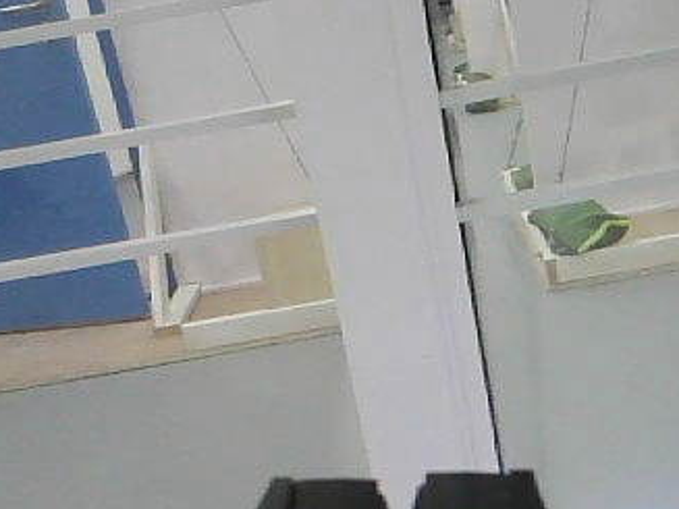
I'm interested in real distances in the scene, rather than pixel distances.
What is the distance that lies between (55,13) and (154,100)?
0.076 meters

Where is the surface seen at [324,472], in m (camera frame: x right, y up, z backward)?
(-0.008, -0.129, -0.608)

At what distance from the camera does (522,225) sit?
54.6 centimetres

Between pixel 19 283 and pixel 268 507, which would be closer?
pixel 268 507

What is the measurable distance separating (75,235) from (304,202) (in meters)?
0.130

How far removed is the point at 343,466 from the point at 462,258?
15.3 centimetres

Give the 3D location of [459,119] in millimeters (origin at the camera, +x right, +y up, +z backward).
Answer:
(61, 68, -522)

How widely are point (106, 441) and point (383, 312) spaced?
0.755ft

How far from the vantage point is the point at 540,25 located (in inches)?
20.42

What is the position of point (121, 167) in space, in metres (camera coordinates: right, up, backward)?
(-0.119, 0.047, -0.580)

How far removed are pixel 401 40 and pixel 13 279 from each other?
0.840 feet

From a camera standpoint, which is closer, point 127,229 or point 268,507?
point 268,507

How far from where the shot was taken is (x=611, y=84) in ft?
1.723

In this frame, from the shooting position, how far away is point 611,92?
1.727ft

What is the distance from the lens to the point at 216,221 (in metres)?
0.561

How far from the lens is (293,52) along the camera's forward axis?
508 millimetres

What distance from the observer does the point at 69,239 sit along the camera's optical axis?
0.578 metres

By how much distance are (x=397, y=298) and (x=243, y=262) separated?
0.087 meters

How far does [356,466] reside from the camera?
608mm

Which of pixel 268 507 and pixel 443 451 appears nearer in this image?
pixel 268 507

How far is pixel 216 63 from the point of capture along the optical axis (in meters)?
0.565
